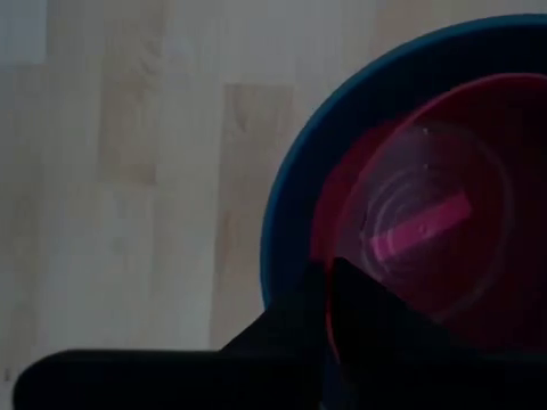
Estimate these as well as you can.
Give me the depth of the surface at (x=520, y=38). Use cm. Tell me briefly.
11.0 cm.
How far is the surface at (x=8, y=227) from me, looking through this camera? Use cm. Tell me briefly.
26.2 cm, roughly.
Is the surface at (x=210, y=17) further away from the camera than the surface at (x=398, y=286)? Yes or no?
Yes.
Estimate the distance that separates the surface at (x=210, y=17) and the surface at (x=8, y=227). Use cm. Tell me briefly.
Roughly 19.7 cm.
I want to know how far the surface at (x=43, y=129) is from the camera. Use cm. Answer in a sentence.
The surface at (x=43, y=129) sits about 25.3 cm away.
